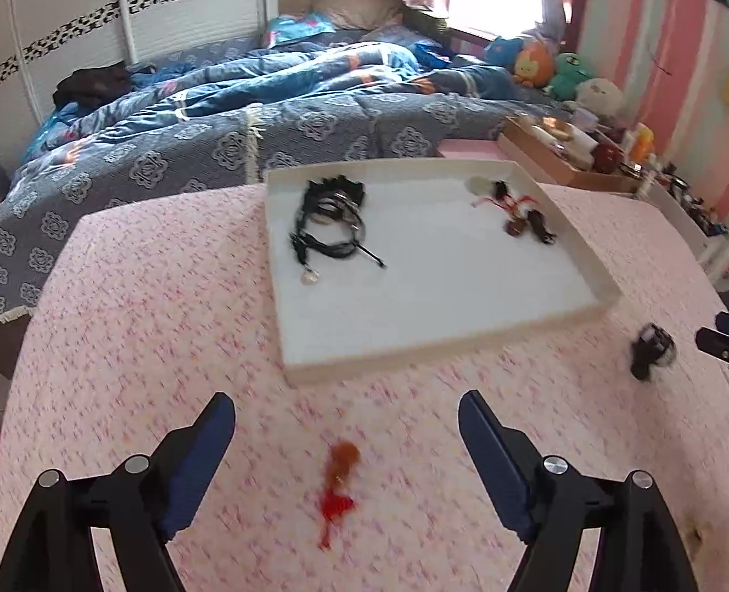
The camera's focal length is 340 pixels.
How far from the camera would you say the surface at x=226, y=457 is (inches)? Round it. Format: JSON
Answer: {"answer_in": 8}
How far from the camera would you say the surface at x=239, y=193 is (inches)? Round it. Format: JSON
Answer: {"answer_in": 15}
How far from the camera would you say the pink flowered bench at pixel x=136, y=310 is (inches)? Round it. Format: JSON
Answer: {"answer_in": 10}
